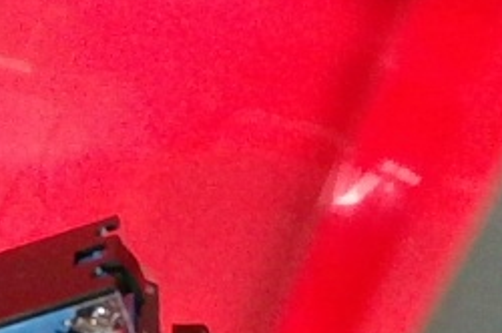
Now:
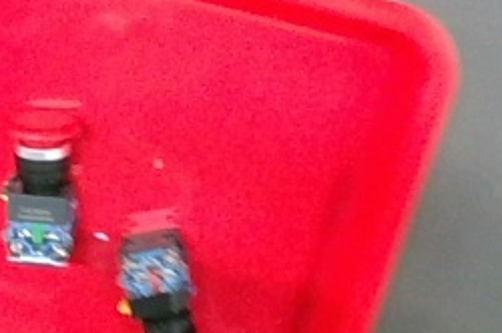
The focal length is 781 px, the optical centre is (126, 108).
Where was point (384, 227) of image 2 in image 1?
[468, 120]
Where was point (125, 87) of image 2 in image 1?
out of view
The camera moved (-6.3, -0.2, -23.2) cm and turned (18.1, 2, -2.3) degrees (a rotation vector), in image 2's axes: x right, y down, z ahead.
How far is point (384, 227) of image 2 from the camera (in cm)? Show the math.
In image 1: (468, 120)
Lens distortion: small
With the camera's turn undone = (468, 120) rotated by (-18.1, -2, 2.3) degrees = (449, 389)
Shift in y = 389 - 227 = 162 px
Pixels from centre = 389 - 108 = 281 px
Depth = (focal length * move down - pixels from centre * move ahead) / shift = (781 * (-0.2) - 281 * (-23.2)) / 162 = (-156.2 - (-6519.2)) / 162 = 6363 / 162 = 39.3 cm
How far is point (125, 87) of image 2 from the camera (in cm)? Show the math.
In image 1: out of view, so can't triangulate
Estimated depth ≈ 41.6 cm
